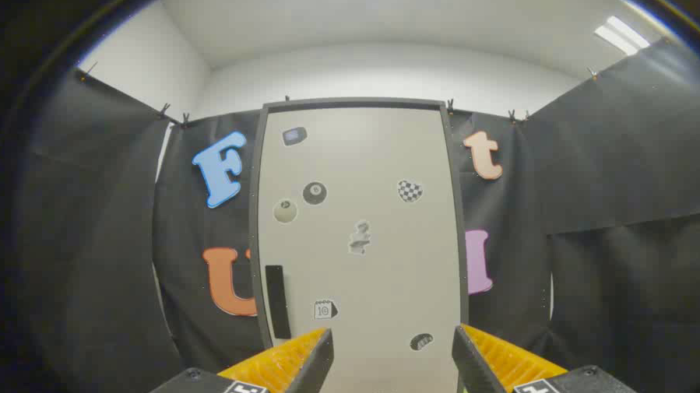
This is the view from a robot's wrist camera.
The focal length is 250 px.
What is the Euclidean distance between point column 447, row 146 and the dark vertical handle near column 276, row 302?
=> 50.0 centimeters
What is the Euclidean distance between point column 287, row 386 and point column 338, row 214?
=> 40.0 centimeters
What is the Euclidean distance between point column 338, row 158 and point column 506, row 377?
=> 48.2 centimeters
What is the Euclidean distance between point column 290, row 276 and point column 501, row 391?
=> 42.7 centimeters
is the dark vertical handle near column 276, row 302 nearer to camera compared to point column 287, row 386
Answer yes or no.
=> No
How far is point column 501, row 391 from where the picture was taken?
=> 5.0 centimeters
